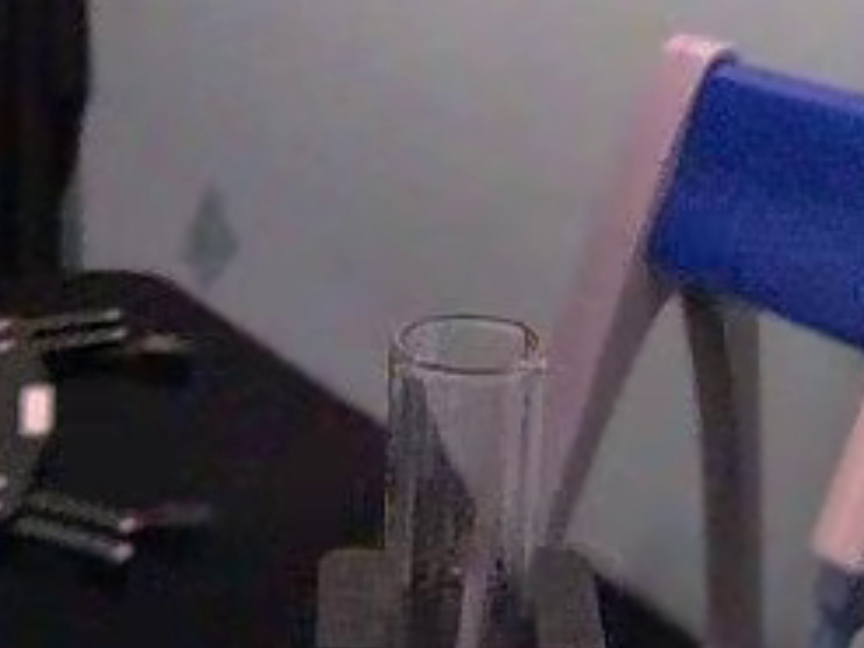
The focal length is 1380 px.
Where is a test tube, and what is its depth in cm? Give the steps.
Position in the image: (463, 488)
Opposite edges: (394, 589), (524, 592)
Span in pixels = √((524 - 394)² + (592 - 589)²) = 130 px
True span ≈ 1.3 cm
Depth = focal length · true span / span in pixels = 1380 · 1.3 / 130 = 13.8 cm
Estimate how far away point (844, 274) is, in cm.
38.3
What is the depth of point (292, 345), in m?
0.864
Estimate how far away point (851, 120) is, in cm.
39.2
